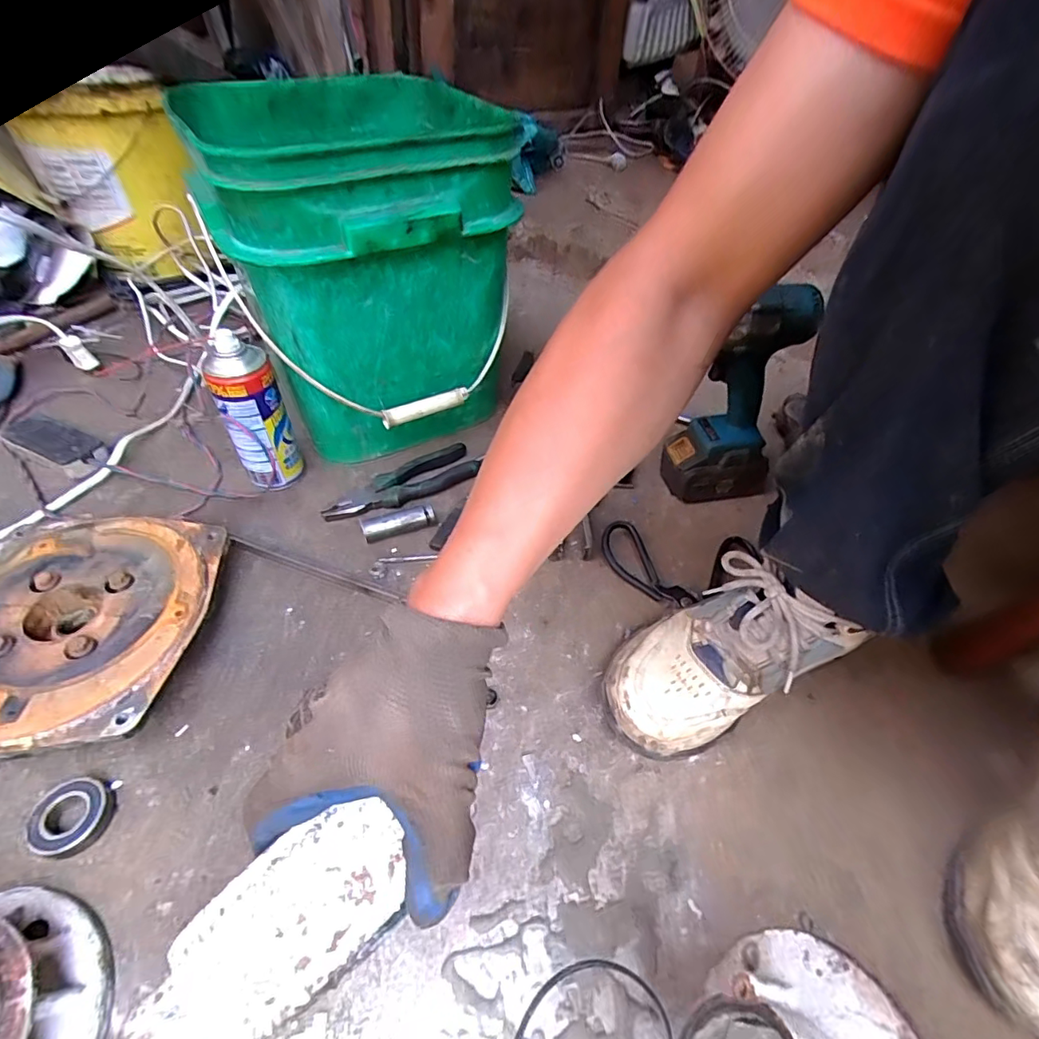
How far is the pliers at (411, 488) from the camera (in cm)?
63.9
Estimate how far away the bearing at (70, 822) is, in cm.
38.9
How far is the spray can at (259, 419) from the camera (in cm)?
58.9
